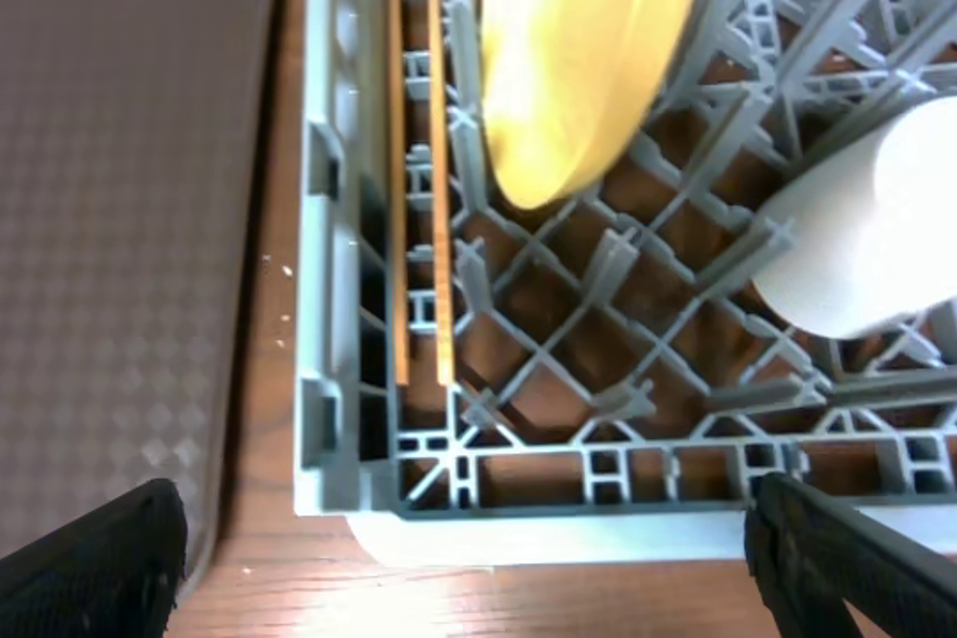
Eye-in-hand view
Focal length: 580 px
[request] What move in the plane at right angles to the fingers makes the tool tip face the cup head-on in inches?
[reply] 5.3 inches to the right, 0.9 inches up
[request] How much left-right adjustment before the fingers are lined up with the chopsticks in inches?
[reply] 0.3 inches to the left
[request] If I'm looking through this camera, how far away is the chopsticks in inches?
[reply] approx. 11.0 inches
